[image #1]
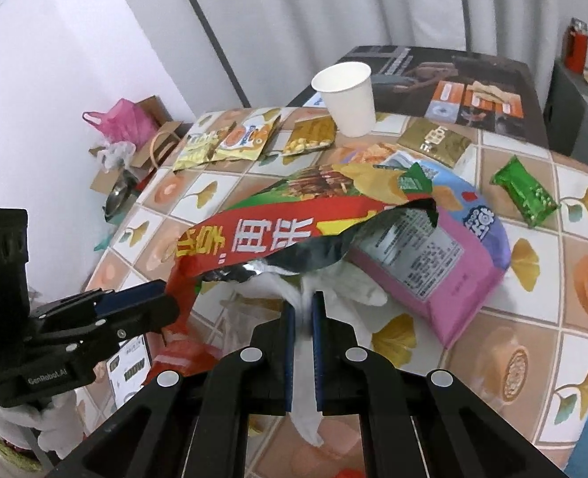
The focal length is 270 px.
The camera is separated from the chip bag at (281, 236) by 12.0 cm.
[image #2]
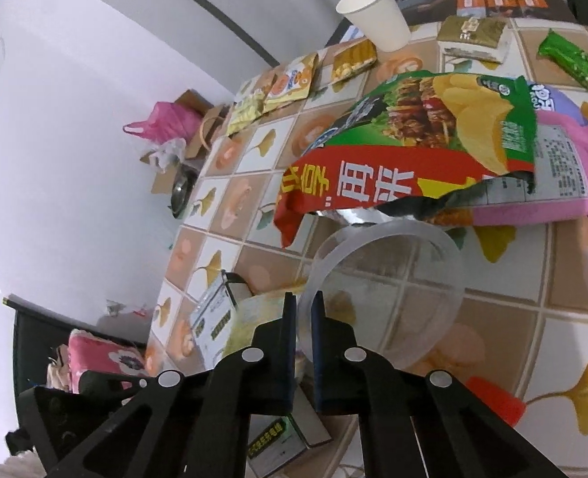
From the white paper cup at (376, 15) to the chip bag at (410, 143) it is 23.5 cm.
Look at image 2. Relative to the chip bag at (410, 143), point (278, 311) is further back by 8.4 cm.
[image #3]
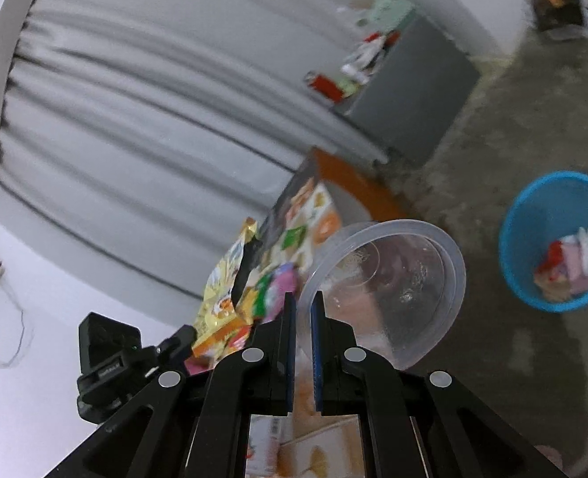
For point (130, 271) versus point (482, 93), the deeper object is point (130, 271).
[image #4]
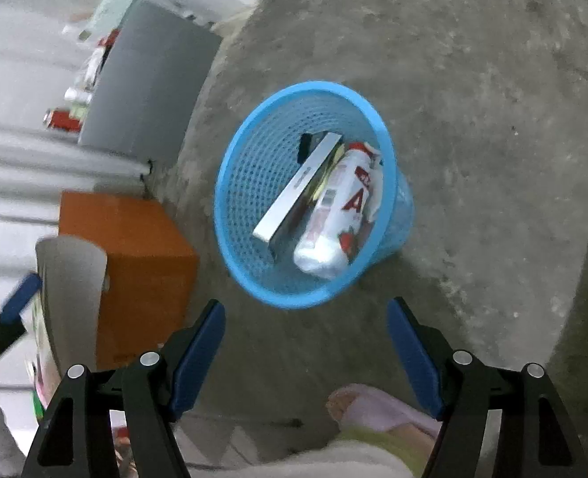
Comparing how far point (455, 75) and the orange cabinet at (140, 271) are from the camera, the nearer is point (455, 75).
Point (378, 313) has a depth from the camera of 43.2 cm.
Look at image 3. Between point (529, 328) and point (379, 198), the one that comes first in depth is point (529, 328).
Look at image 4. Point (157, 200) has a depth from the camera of 99.6 cm.
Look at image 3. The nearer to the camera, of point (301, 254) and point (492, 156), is point (301, 254).
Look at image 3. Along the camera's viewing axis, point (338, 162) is 99.0 cm out.
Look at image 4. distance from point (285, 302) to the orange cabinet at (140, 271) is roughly 49.3 cm
